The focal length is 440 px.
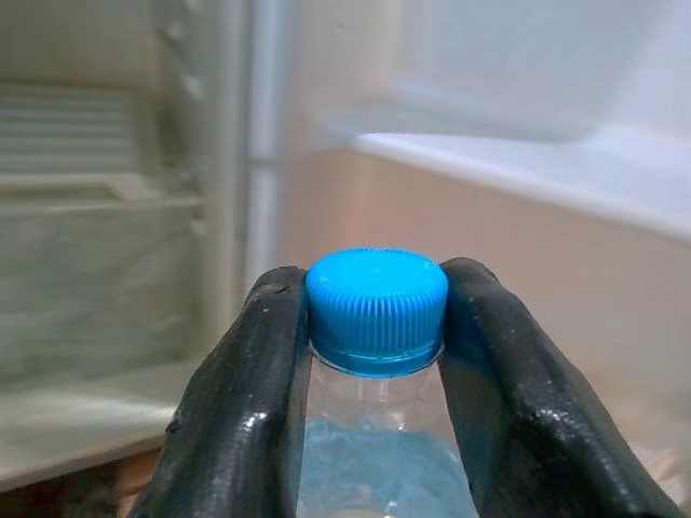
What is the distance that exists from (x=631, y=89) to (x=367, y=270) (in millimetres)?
175

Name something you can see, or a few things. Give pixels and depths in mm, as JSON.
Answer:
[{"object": "blue cap", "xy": [375, 297], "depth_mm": 79}]

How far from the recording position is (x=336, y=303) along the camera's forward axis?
0.081 m

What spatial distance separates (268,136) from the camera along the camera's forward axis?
0.264m

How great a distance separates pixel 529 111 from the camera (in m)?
0.197

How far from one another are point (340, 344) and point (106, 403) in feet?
1.584

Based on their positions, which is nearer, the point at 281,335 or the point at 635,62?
the point at 281,335

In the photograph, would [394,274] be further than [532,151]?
No

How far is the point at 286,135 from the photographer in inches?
9.73

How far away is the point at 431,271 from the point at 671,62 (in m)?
0.174

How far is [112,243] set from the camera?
404 millimetres

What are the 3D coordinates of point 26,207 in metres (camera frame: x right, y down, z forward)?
(-0.260, -0.036, 0.352)

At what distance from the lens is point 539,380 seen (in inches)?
2.39

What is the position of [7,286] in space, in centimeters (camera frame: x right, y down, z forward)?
(-30.7, 3.1, 39.1)

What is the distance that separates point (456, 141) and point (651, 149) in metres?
0.094

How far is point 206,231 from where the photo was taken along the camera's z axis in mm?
428

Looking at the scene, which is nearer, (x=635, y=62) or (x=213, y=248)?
(x=635, y=62)

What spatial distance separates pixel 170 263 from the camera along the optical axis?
1.451 feet
